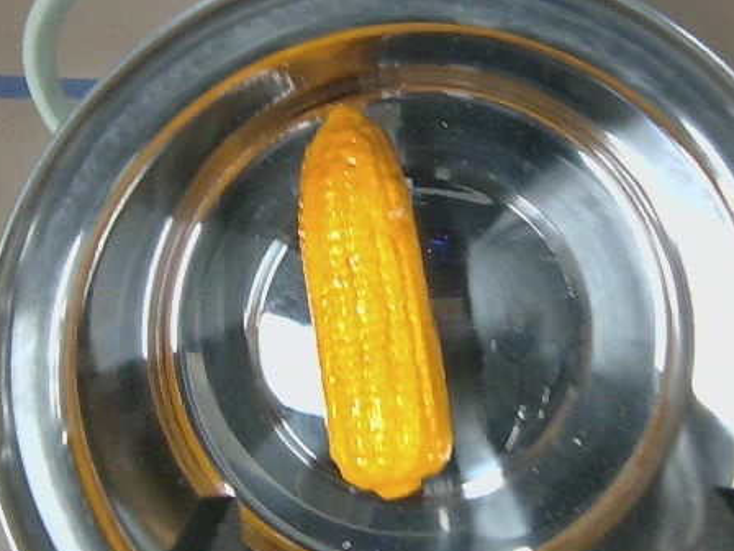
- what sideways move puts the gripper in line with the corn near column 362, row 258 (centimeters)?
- 2.9 cm left.
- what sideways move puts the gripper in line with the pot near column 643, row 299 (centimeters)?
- 7.5 cm right.
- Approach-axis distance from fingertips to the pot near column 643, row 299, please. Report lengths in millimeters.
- 132 mm.
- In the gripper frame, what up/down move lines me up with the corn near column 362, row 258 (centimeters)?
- 3.8 cm up.
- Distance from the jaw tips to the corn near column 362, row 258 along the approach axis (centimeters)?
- 10.8 cm.
